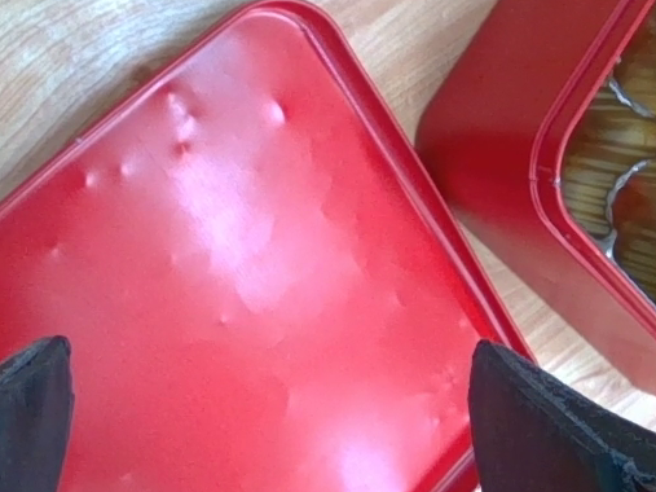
Question: What's the distance to point 192,55 from the camera position? No need to be exact.
Answer: 23 centimeters

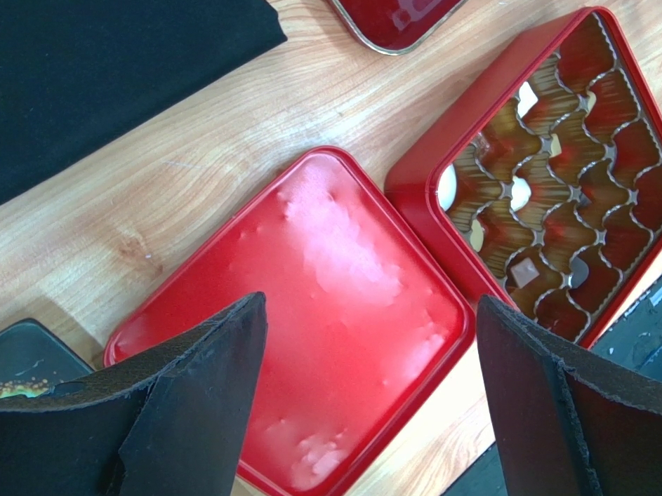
Question: What's the distance to point 528,266 from the camera position? No need to be exact.
Answer: 31 centimeters

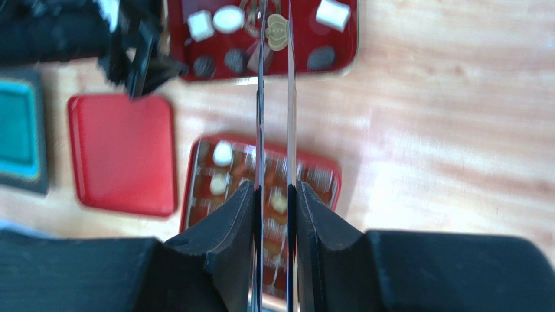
Question: What's the distance to point 112,225 from the camera position? No need to be exact.
Answer: 47 centimeters

